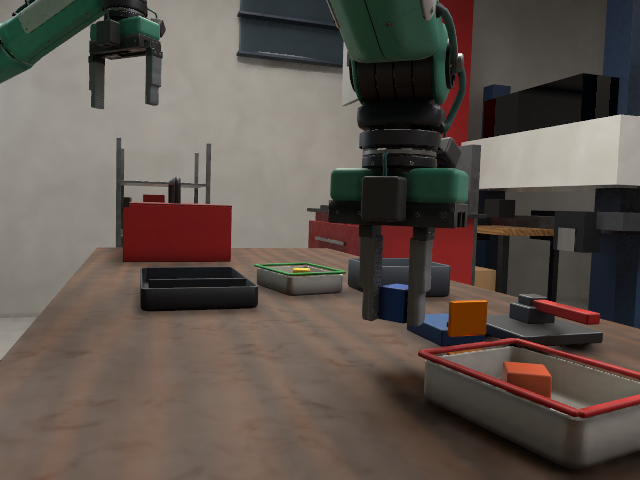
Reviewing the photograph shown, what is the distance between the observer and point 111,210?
15.318 ft

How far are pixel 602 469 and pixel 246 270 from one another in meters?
0.897

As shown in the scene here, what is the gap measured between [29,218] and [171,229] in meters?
3.812

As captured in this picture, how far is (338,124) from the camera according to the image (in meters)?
5.247

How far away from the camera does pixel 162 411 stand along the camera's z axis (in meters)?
0.367

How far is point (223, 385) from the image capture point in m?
0.422

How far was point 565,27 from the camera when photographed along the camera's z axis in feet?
19.615

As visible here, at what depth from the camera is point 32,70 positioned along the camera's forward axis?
441.1 centimetres

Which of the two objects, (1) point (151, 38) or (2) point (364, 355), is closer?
(2) point (364, 355)

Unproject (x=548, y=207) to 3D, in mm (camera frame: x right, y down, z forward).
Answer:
(2517, -358, 6074)

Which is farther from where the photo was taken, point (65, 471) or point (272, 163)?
point (272, 163)

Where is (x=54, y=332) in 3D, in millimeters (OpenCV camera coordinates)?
(-275, 96, 572)

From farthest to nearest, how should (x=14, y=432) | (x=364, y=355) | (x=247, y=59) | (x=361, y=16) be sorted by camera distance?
1. (x=247, y=59)
2. (x=364, y=355)
3. (x=361, y=16)
4. (x=14, y=432)

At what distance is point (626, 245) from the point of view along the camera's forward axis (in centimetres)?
404.0

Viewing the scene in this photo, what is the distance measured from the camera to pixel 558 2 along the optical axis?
5928 millimetres

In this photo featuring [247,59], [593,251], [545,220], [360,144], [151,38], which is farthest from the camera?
[247,59]

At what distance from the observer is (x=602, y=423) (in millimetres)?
302

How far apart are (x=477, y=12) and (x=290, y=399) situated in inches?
236.14

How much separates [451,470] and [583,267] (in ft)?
21.882

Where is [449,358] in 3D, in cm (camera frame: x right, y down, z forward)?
(9.7, 8.9, 41.5)

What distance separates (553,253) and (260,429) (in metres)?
5.417

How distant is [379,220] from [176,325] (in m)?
0.298

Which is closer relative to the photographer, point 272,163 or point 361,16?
point 361,16
